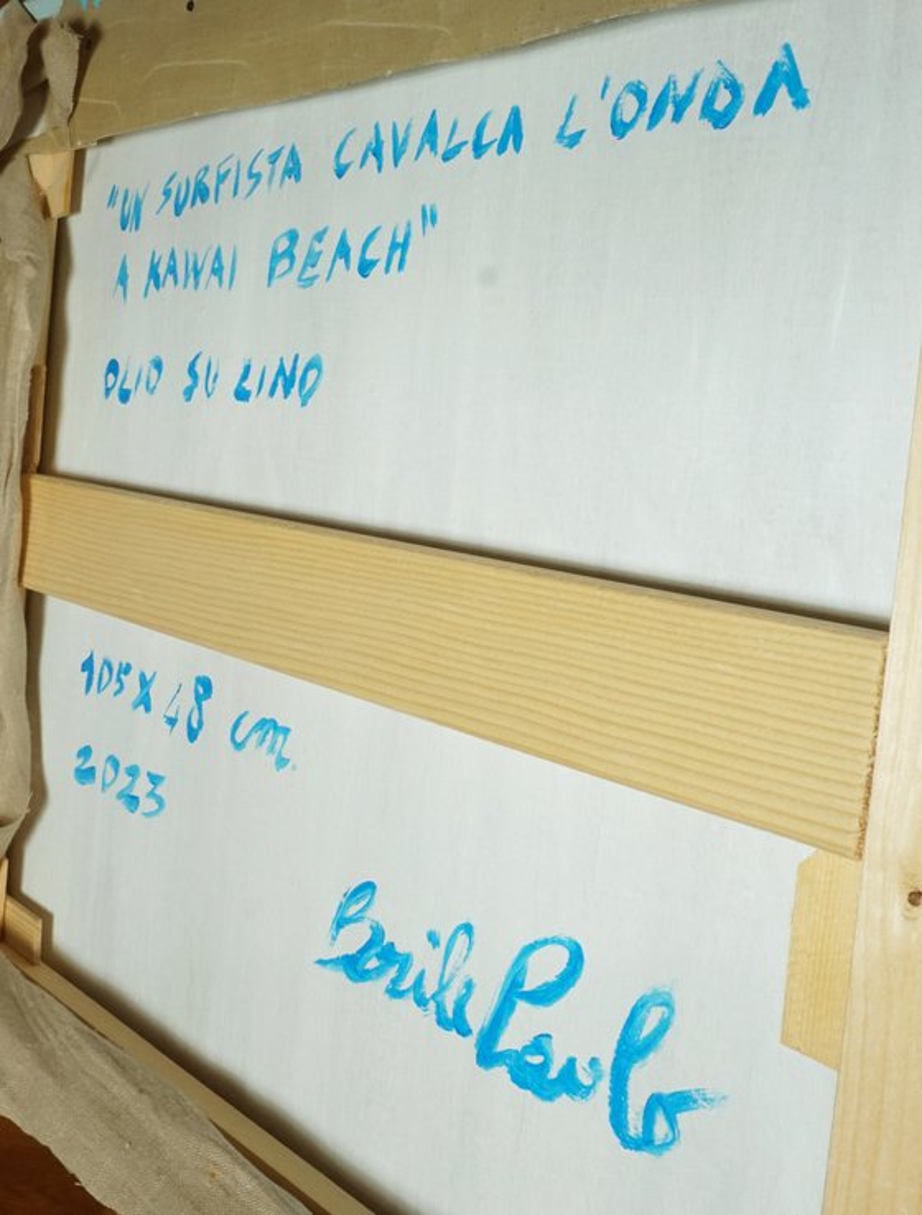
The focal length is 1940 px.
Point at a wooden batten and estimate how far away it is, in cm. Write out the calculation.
Position in the image: (498, 647)
Edge pixels: (30, 529), (866, 746)
Size in the image = √((866 − 30)² + (746 − 529)²) = 864 px
True size ≈ 37.0 cm
Distance from the camera = focal length × true size ÷ size in the image = 1940 × 37.0 ÷ 864 = 83.1 cm
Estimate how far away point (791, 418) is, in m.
0.781
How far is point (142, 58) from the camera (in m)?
1.104
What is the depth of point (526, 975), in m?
0.874
